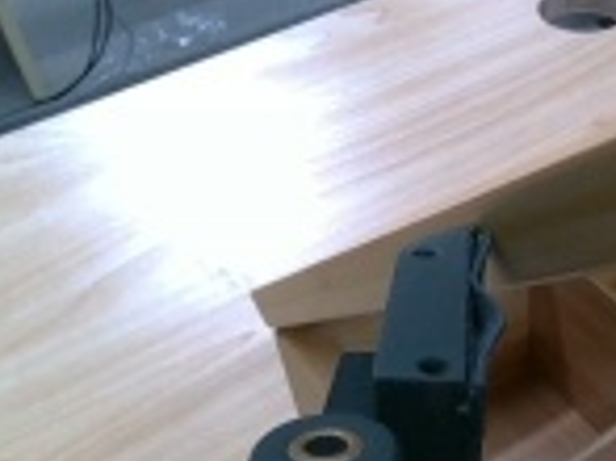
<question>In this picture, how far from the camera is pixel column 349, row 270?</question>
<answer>Around 0.206 m</answer>
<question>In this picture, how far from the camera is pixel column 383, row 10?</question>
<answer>Around 0.511 m</answer>
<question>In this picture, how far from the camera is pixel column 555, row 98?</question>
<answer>Around 0.426 m</answer>
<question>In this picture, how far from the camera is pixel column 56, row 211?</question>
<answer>Around 0.422 m</answer>
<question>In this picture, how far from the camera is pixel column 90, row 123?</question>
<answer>Around 0.470 m</answer>
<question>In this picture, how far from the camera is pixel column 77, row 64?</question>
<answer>Around 1.816 m</answer>
